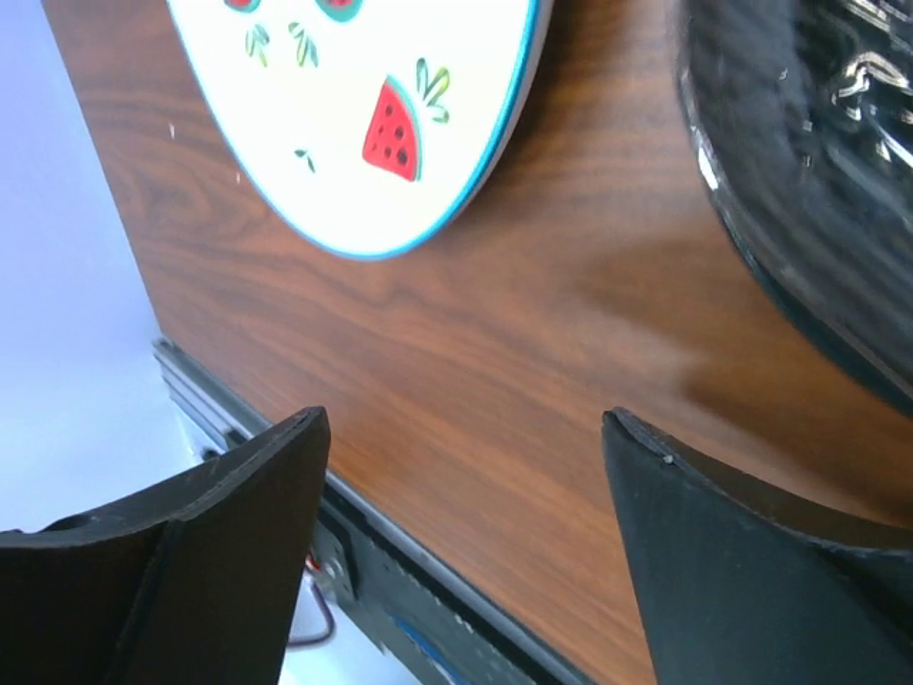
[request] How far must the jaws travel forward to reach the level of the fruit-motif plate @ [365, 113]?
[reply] 0.109 meters
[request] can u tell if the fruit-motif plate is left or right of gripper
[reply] left
